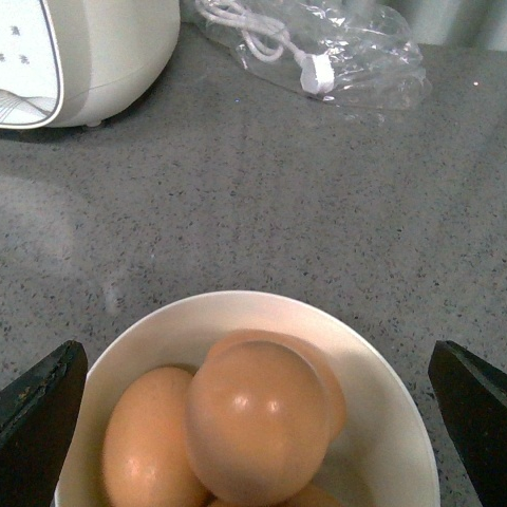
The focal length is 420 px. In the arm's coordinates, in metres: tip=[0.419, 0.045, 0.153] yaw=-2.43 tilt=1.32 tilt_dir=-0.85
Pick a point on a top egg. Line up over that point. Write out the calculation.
Top egg: at (246, 433)
Spot straight below the gripper: (248, 368)
Error right in the picture ~ -0.001 m
Error up in the picture ~ -0.012 m
Picture right, in the arm's axes = (cos(yaw), sin(yaw)) = (cos(-2.43), sin(-2.43)) = (-0.757, -0.653)
Picture up, in the arm's axes = (-sin(yaw), cos(yaw)) = (0.653, -0.757)
Move = error right * picture right + error up * picture up = -0.001 * (-0.757, -0.653) + (-0.012) * (0.653, -0.757) = (-0.007, 0.010) m
Target = tip + move = (0.419, 0.045) + (-0.007, 0.010) = (0.412, 0.055) m
Length of the move = sqrt((-0.007)**2 + 0.010**2) = 0.012 m
Lined up to begin with (within 0.02 m)? 0.012 < 0.02, so yes
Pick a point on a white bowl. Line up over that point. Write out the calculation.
White bowl: at (184, 322)
Spot straight below the gripper: (248, 368)
Error right in the picture ~ -0.022 m
Error up in the picture ~ 0.045 m
Picture right, in the arm's axes = (cos(yaw), sin(yaw)) = (cos(-2.43), sin(-2.43)) = (-0.757, -0.653)
Picture up, in the arm's axes = (-sin(yaw), cos(yaw)) = (0.653, -0.757)
Move = error right * picture right + error up * picture up = -0.022 * (-0.757, -0.653) + 0.045 * (0.653, -0.757) = (0.046, -0.020) m
Target = tip + move = (0.419, 0.045) + (0.046, -0.020) = (0.465, 0.025) m
Length of the move = sqrt(0.046**2 + (-0.020)**2) = 0.050 m
Lined up to begin with (within 0.02 m)? 0.050 >= 0.02, so no
